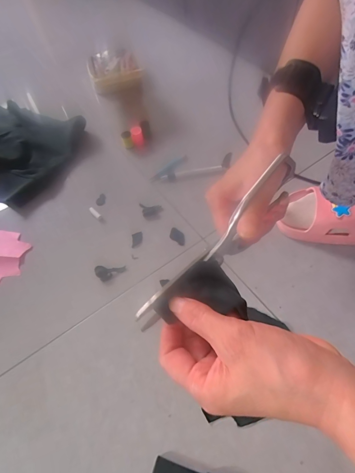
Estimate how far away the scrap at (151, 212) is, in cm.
52.4
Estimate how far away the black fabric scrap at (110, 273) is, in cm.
46.3
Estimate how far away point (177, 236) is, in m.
0.491
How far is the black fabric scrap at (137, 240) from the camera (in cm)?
49.5
